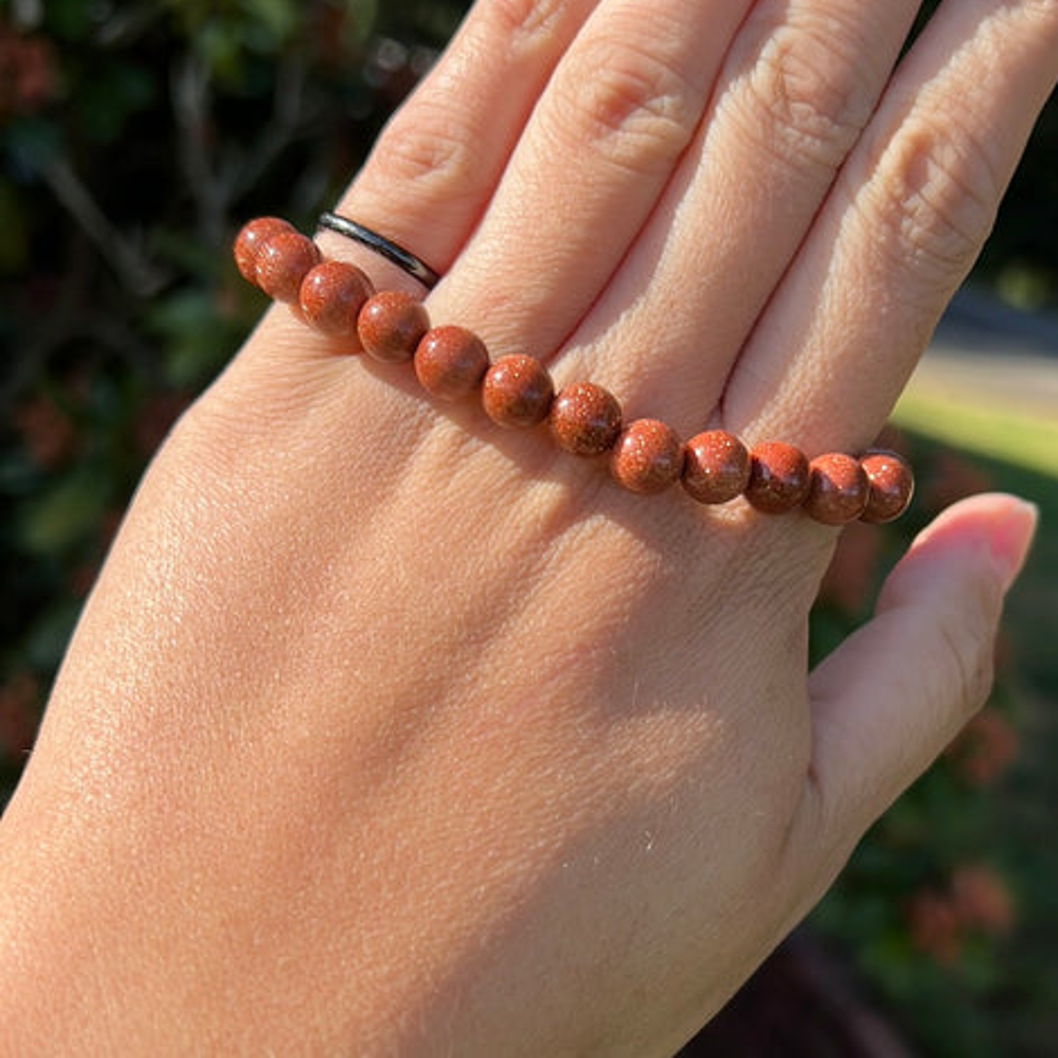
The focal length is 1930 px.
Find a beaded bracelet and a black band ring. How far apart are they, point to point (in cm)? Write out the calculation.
Beaded bracelet: pixel (572, 406), depth ≈ 21.4 cm
Black band ring: pixel (381, 246), depth ≈ 23.1 cm
Offset in the image plane ≈ 3.0 cm
Depth offset = 23.1 - 21.4 = 1.7 cm
Distance = √(offset in the image plane² + depth offset²) = √(3.0² + 1.7²) = 3.4 cm
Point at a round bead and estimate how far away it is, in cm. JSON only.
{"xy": [334, 298], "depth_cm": 21.9}
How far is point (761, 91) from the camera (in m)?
0.228
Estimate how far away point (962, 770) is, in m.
0.323
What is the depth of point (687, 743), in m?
0.213
